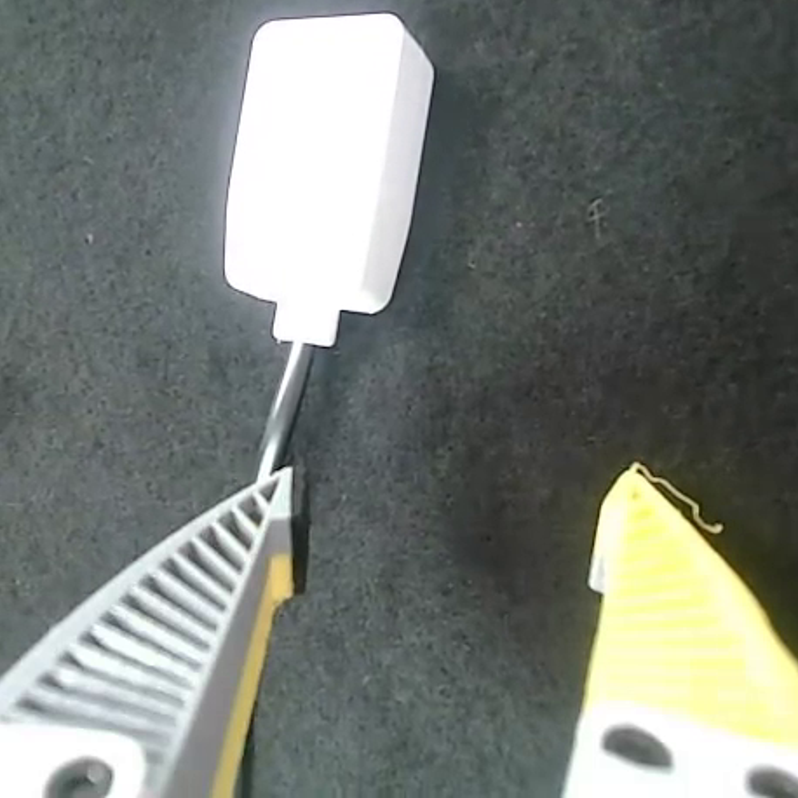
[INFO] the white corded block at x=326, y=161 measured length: 6 cm
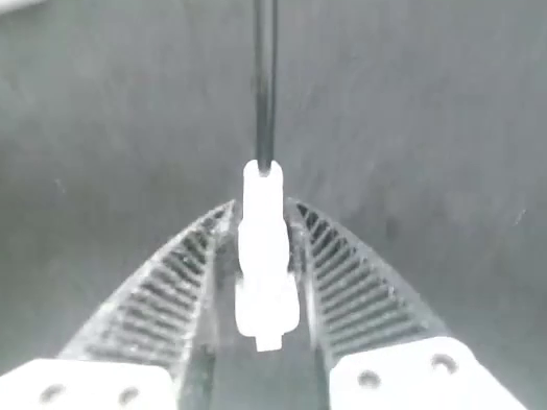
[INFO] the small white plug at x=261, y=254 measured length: 4 cm
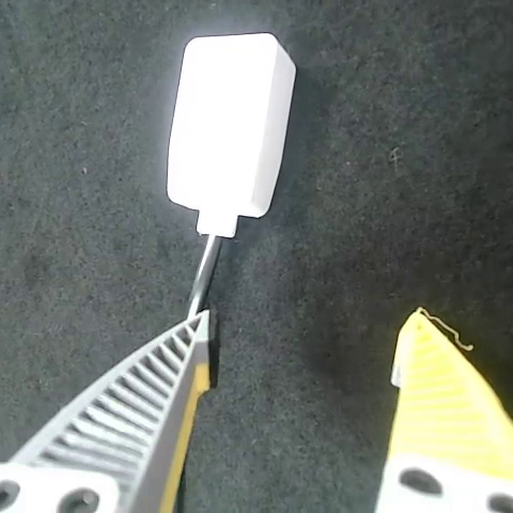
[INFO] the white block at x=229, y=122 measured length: 6 cm
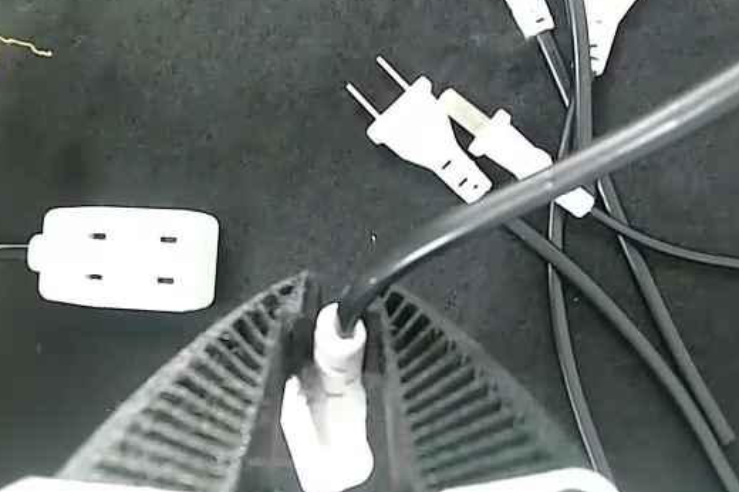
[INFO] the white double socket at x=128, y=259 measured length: 5 cm
